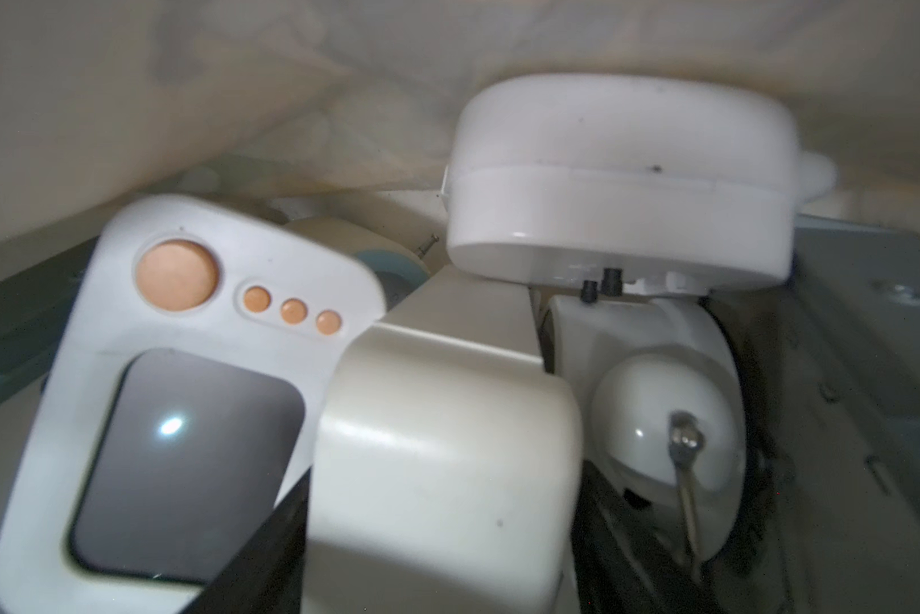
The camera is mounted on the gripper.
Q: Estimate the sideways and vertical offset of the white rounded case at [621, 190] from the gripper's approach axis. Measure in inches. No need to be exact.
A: right 1 in, then up 3 in
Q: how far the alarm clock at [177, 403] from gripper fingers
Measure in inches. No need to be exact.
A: 3 in
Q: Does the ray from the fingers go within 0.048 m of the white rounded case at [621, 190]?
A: no
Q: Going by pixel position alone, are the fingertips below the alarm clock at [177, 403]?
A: yes
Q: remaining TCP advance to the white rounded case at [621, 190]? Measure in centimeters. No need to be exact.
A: 1 cm
